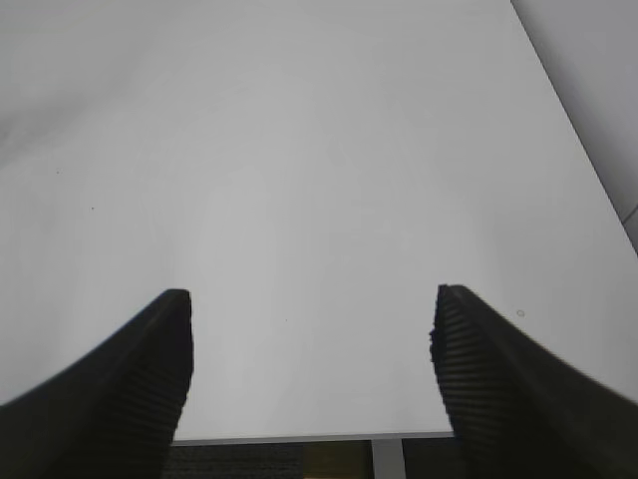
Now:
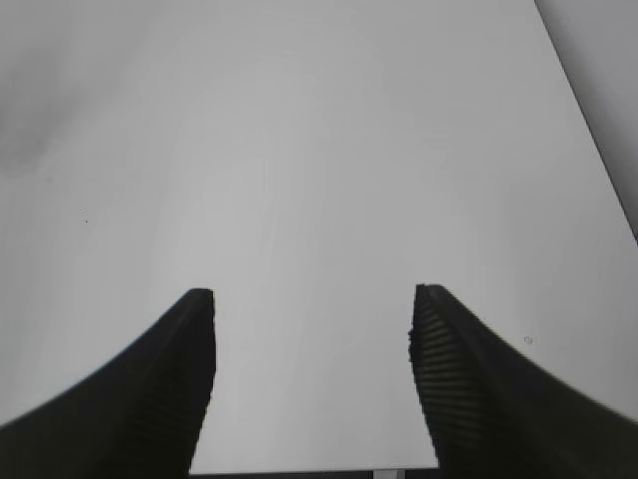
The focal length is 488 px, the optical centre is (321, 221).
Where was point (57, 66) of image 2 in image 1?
[67, 71]
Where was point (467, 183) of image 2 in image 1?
[458, 173]
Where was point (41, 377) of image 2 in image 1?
[45, 349]
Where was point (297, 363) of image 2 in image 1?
[297, 336]
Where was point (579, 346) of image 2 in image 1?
[571, 320]
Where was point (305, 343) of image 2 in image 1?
[305, 318]
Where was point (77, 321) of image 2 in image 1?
[82, 298]
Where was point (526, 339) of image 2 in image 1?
[520, 313]
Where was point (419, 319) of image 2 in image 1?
on the gripper
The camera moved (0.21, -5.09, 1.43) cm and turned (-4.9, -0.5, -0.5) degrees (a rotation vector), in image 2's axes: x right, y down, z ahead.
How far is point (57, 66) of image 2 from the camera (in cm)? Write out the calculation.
Same point in image 1: (67, 71)
Lens distortion: small
Corrected for the turn = (67, 71) rotated by (4.9, 0.5, 0.5) degrees = (66, 22)
Disparity in y = 22 - 66 = -44 px
Pixels from centre = 22 - 221 = -199 px
Depth = (focal length * move down - pixels from centre * move ahead) / disparity = (488 * (-5.09) - (-199) * 1.43) / (-44) = (-2483.92 - (-284.57)) / (-44) = -2199.35 / (-44) = 50.0 cm
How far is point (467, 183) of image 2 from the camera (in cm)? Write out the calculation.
Same point in image 1: (458, 173)
Lens distortion: small
Corrected for the turn = (458, 173) rotated by (4.9, 0.5, 0.5) degrees = (465, 131)
Disparity in y = 131 - 183 = -52 px
Pixels from centre = 131 - 221 = -90 px
Depth = (focal length * move down - pixels from centre * move ahead) / disparity = (488 * (-5.09) - (-90) * 1.43) / (-52) = (-2483.92 - (-128.7)) / (-52) = -2355.22 / (-52) = 45.3 cm
